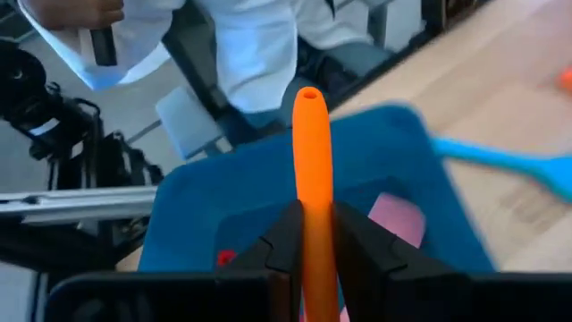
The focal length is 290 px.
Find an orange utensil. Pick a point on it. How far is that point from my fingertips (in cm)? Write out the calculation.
Where the fingertips would meet: at (315, 211), depth ≈ 10.9 cm
Orange utensil: at (312, 170), depth ≈ 10.0 cm
Forward = object depth − fingertip depth = 10.0 − 10.9 = -0.9 cm
Right of the fingertips ≈ -0.2 cm
Down from the fingertips ≈ -1.6 cm
Straight-line distance = √(forward² + right² + down²) = √((-0.9)² + (-0.2)² + (-1.6)²) = 1.8 cm
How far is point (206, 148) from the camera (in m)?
0.582
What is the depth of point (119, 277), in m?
0.035
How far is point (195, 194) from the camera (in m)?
0.224
